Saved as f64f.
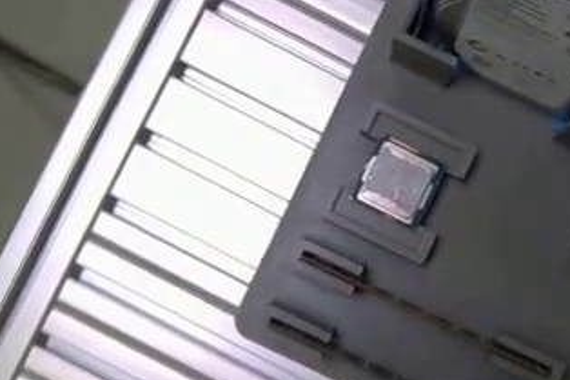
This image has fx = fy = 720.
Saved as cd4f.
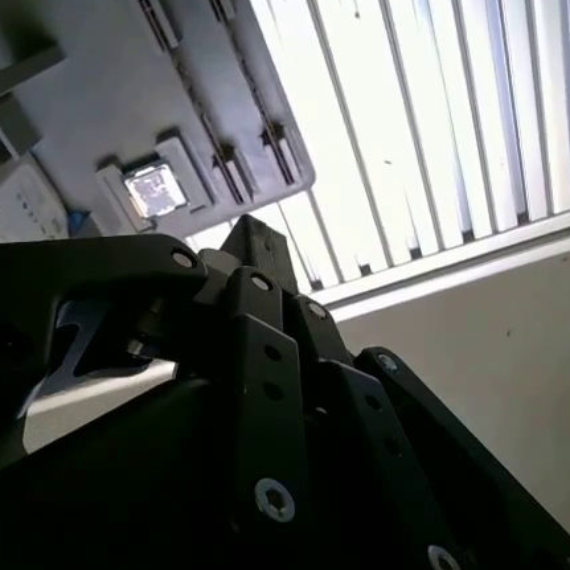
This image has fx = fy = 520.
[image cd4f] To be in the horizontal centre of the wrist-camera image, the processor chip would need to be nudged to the right.
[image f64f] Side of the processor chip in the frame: right.
